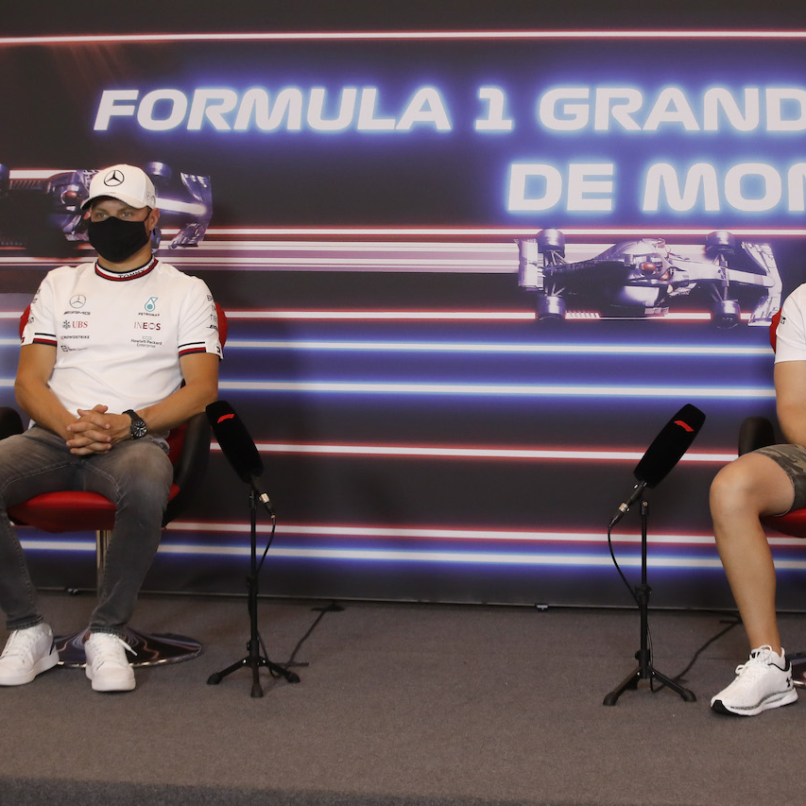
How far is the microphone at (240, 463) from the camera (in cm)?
273.6
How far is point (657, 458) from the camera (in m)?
2.633
